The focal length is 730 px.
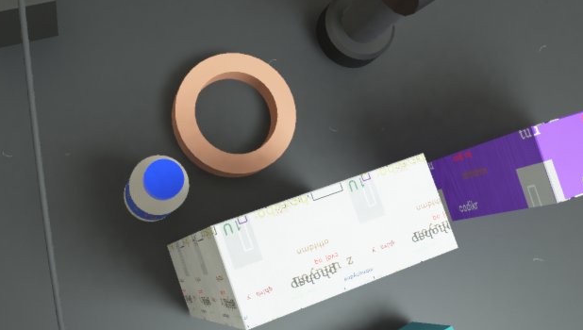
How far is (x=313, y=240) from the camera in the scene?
1.474 feet

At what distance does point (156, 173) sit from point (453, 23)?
37.5 centimetres

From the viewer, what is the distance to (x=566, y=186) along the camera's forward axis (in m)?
0.512

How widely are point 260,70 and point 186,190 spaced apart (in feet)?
0.492

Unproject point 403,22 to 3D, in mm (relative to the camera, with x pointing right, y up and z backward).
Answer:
(112, 144, -741)

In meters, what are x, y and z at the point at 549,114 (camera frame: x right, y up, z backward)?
(0.267, 0.052, -0.772)

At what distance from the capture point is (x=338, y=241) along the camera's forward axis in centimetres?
45.4

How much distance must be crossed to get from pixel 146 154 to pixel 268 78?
130 mm

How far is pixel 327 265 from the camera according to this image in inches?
17.69

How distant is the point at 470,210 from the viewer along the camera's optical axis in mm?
614

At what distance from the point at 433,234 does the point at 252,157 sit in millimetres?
221

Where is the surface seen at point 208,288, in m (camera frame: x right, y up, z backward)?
(-0.058, -0.086, -0.508)

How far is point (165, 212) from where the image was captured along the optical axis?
570mm

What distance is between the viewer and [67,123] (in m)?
0.630

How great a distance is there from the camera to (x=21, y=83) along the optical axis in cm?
62.4

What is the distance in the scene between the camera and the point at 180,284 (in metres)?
0.632
